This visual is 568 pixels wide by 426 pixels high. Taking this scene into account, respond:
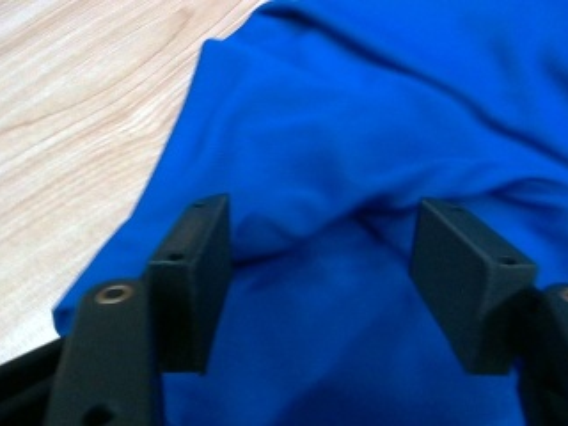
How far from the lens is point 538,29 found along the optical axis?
13.7cm

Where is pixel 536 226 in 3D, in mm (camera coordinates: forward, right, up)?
(103, 68, -4)

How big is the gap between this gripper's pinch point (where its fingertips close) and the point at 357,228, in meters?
0.012

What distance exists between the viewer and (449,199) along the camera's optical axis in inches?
4.32

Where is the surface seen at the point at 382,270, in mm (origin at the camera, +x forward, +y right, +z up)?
(100, 26, -15)

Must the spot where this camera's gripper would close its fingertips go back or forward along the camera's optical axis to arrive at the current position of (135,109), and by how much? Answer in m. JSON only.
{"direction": "forward", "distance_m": 0.041}

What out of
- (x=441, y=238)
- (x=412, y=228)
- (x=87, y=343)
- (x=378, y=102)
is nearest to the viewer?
(x=87, y=343)

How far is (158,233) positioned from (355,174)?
0.058 m

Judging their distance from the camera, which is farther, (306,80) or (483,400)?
(306,80)

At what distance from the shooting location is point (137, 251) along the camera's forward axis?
0.104 meters

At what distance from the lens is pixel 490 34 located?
138mm

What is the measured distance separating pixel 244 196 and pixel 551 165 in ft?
0.291

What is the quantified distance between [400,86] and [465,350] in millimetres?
90

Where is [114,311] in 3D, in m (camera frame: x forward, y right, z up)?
(0.063, -0.028, -0.016)

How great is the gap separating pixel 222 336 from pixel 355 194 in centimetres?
5.2

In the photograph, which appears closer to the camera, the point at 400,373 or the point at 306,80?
the point at 400,373

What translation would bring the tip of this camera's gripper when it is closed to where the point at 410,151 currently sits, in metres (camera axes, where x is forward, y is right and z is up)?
(0.002, 0.028, 0.026)

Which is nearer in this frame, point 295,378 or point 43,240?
point 295,378

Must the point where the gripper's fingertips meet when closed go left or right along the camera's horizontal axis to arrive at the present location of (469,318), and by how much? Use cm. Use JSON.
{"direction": "right", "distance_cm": 2.5}

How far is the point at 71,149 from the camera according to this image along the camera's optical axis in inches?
5.85

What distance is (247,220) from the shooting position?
10.6 cm

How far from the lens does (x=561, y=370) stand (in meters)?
0.053

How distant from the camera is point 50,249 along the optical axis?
131 millimetres

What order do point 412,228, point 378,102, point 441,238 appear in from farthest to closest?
point 378,102
point 412,228
point 441,238

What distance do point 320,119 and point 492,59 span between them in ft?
0.220

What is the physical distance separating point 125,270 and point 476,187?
9.9 cm

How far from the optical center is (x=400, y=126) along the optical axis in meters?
0.121
